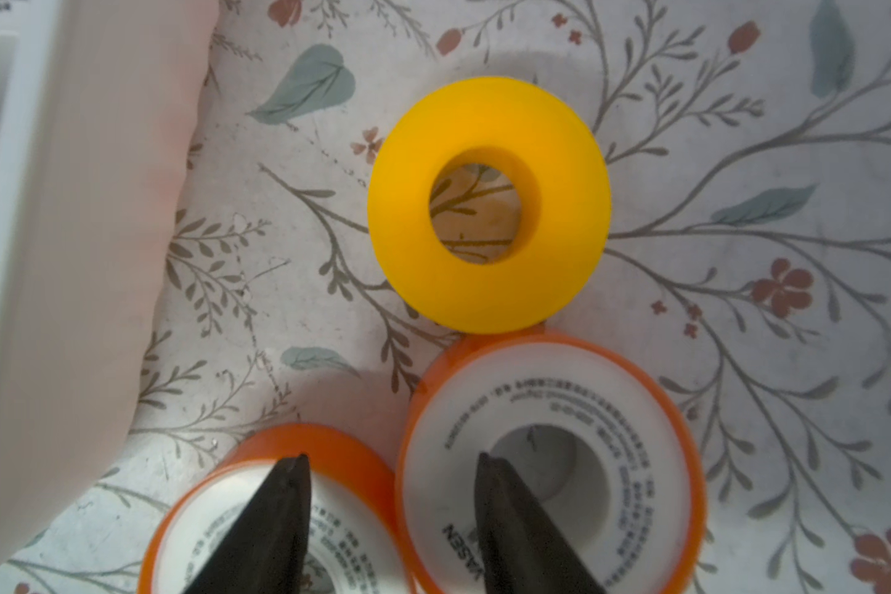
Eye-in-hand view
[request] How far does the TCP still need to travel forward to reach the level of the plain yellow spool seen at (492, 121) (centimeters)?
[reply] ~4.0 centimeters.
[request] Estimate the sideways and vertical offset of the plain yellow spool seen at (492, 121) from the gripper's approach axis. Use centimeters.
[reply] Right 2.4 centimeters and up 6.9 centimeters.
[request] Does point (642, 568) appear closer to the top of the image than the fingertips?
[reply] No.
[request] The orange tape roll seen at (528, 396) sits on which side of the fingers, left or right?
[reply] Right.
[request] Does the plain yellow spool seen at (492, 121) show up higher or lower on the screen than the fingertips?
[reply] Higher.
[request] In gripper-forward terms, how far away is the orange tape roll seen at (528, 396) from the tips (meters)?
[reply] ~0.012 meters.
